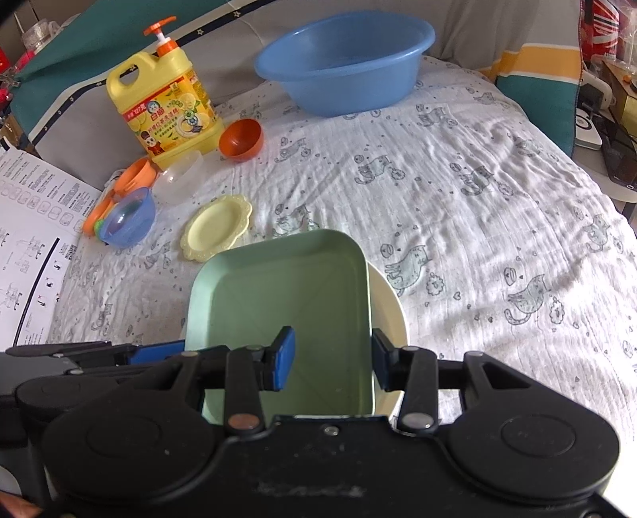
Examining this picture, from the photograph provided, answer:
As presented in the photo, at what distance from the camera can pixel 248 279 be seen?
19.7cm

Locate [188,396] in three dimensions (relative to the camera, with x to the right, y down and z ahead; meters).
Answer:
(-0.037, 0.034, 0.065)

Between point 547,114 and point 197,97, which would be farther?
point 197,97

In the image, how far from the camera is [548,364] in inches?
6.01

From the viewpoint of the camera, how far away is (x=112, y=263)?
1.199ft

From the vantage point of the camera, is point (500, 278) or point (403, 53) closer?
point (500, 278)

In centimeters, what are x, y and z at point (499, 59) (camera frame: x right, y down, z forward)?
(31.1, -37.5, 38.1)

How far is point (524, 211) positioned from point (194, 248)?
0.346 m

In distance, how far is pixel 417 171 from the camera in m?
0.287

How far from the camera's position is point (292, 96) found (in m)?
0.384

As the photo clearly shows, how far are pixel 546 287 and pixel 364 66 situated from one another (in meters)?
0.290

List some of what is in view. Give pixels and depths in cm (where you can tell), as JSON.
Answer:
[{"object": "large blue basin", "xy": [346, 60]}, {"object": "white round plate", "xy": [388, 307], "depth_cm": 19.3}, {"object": "green square plate", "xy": [287, 303], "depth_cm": 17.8}, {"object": "yellow detergent jug", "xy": [167, 108], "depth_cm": 37.3}, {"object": "small yellow scalloped plate", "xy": [217, 229], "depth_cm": 32.8}]

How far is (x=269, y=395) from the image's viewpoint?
0.497 ft

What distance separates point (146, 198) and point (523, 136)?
0.500 metres

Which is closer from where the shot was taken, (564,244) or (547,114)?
(564,244)

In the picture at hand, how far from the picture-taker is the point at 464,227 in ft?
0.760

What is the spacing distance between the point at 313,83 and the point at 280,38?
21.1 cm

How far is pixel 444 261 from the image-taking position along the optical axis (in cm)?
22.0
